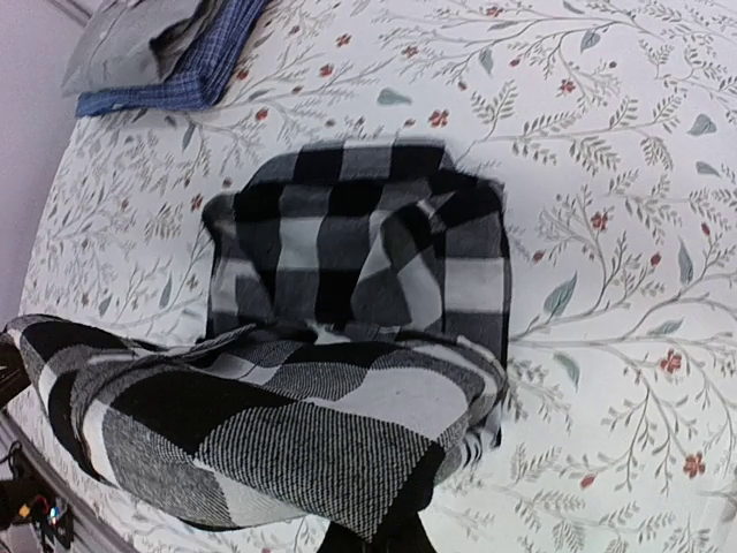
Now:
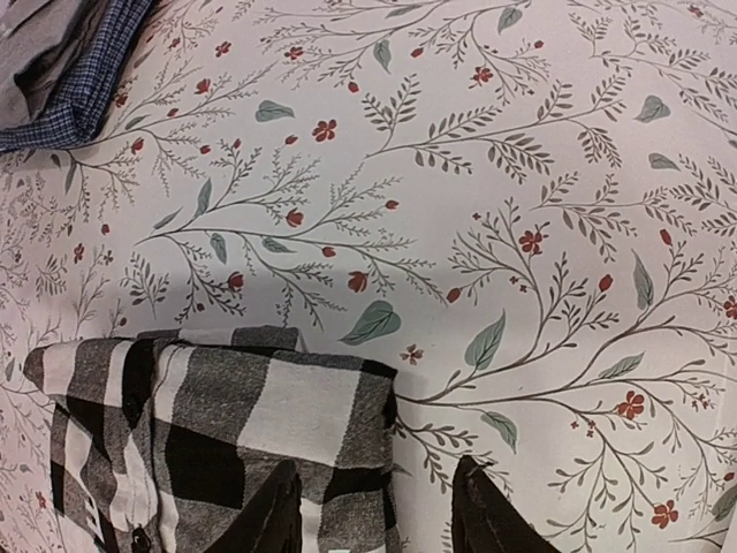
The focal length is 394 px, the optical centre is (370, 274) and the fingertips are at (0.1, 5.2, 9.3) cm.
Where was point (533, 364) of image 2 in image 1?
[596, 317]
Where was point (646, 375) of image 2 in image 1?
[684, 337]
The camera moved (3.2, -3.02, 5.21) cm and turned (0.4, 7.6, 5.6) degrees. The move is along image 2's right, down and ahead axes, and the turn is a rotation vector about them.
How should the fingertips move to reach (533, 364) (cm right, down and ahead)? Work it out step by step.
In image 1: (596, 317)
Lens distortion: too large to triangulate
Depth ≈ 18.7 cm
Right of the camera ≈ 8.4 cm
Down from the camera ≈ 4.6 cm
Offset = (right, down, depth) − fingertips = (8.4, 4.6, 18.7) − (0.1, 5.2, 9.3) = (8.3, -0.6, 9.4) cm
Is that point where the fingertips would close? no
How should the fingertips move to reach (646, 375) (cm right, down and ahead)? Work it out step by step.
In image 1: (684, 337)
Lens distortion: too large to triangulate
Depth ≈ 17.1 cm
Right of the camera ≈ 14.9 cm
Down from the camera ≈ 5.4 cm
Offset = (right, down, depth) − fingertips = (14.9, 5.4, 17.1) − (0.1, 5.2, 9.3) = (14.8, 0.2, 7.8) cm
Is that point where the fingertips would close? no
